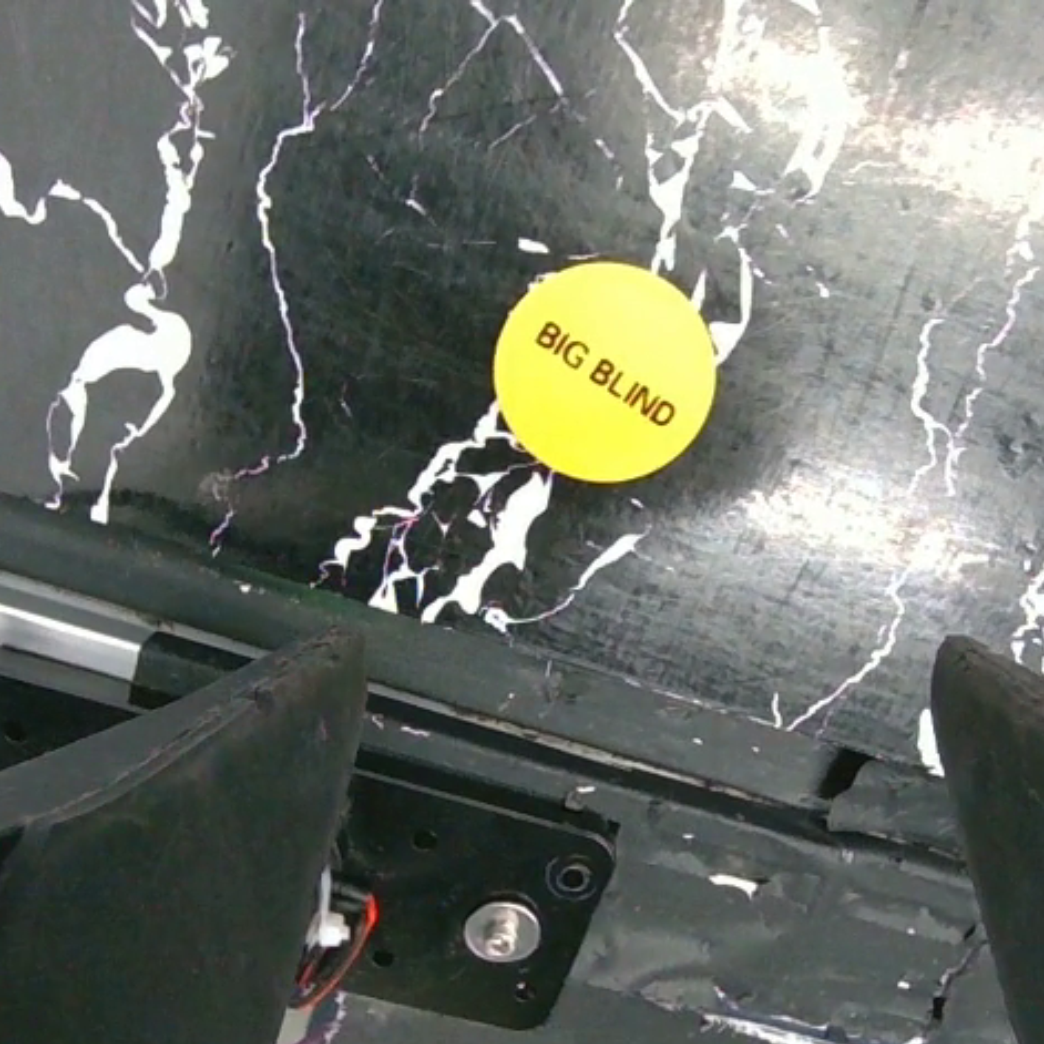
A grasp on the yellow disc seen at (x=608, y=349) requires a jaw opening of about 48 millimetres.
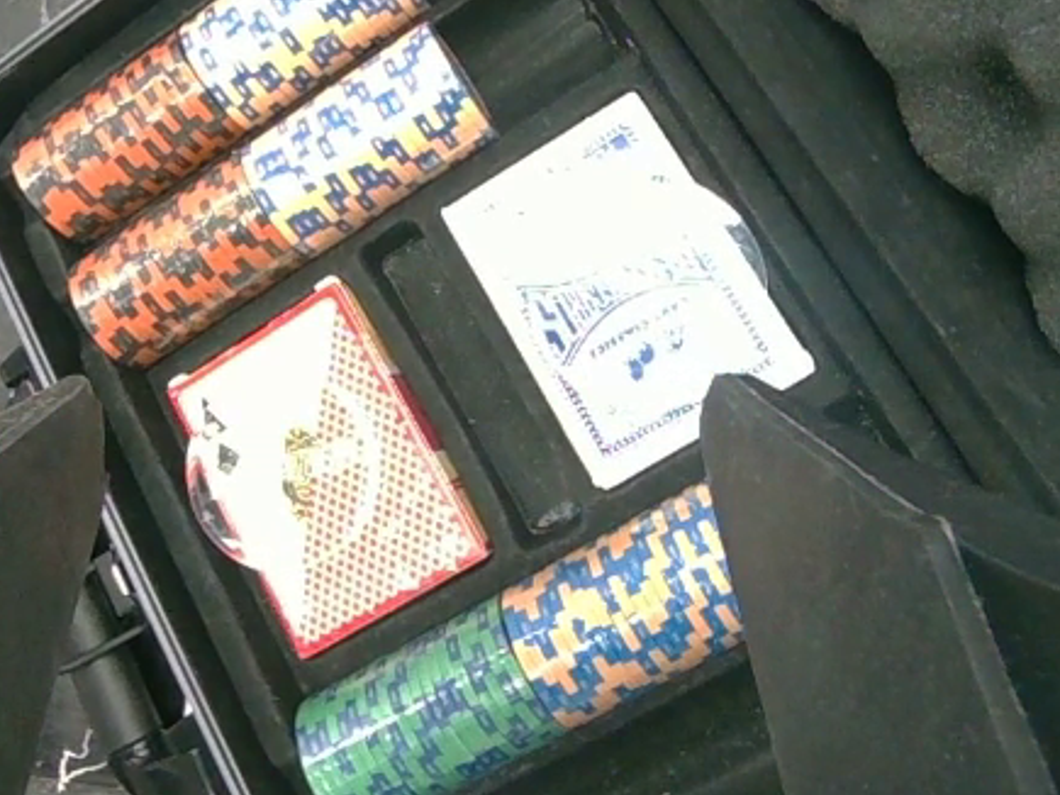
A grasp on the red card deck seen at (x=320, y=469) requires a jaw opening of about 73 millimetres.
